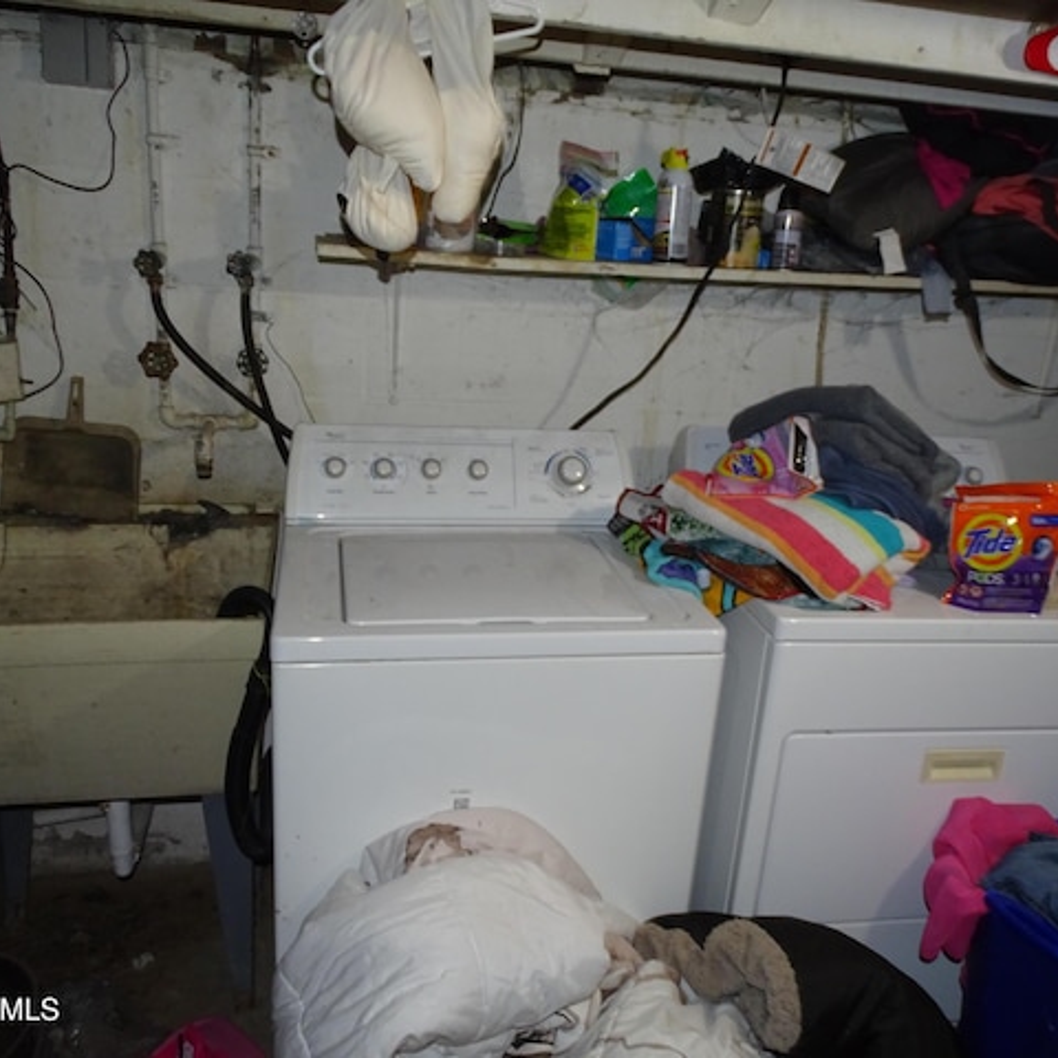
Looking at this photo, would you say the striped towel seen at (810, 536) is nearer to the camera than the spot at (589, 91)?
yes
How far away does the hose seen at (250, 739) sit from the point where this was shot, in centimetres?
Close to 176.5 centimetres.
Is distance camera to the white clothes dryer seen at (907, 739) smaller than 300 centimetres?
yes
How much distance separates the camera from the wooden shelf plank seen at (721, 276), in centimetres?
That's 211.9 centimetres.
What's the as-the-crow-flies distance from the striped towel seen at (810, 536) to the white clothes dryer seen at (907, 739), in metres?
Best guess: 0.377 metres.
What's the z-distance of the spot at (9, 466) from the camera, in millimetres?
2124 millimetres, roughly.
